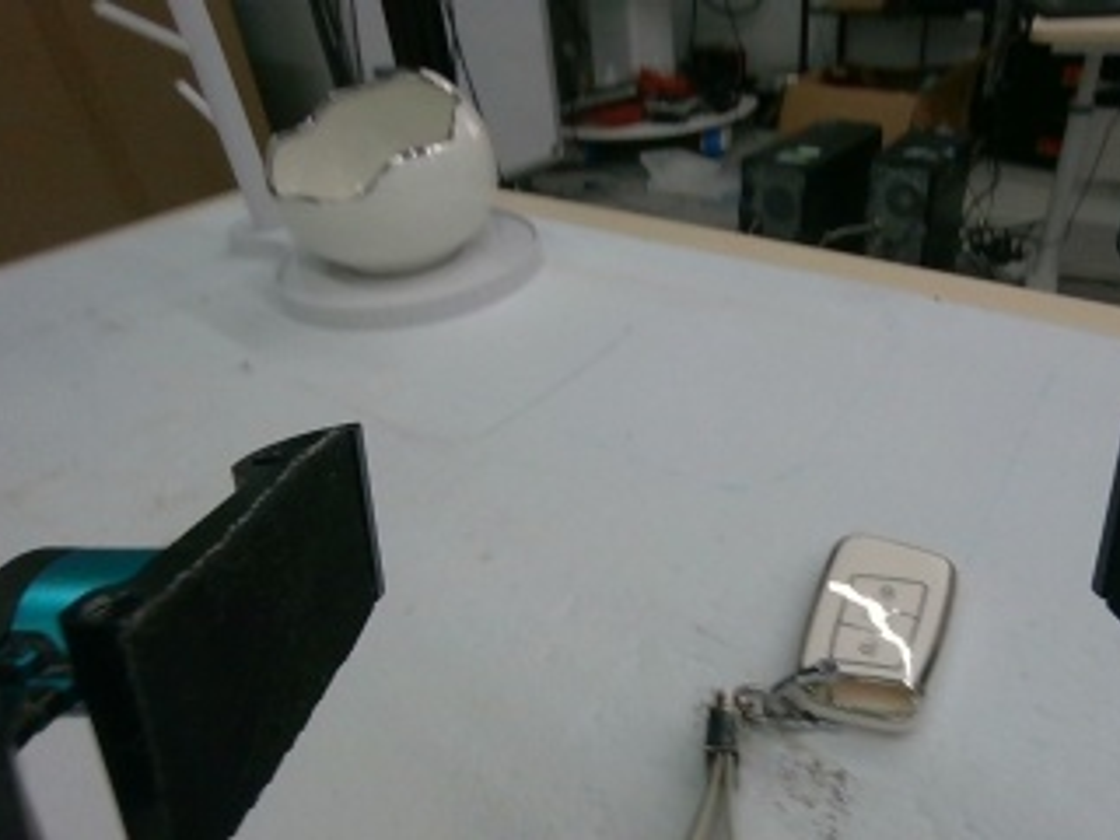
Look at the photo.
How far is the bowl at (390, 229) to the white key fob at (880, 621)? approx 34.1 cm
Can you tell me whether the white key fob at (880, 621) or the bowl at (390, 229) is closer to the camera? Going with the white key fob.
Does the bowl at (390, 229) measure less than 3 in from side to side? no
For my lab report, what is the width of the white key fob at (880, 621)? The white key fob at (880, 621): about 3.5 cm.
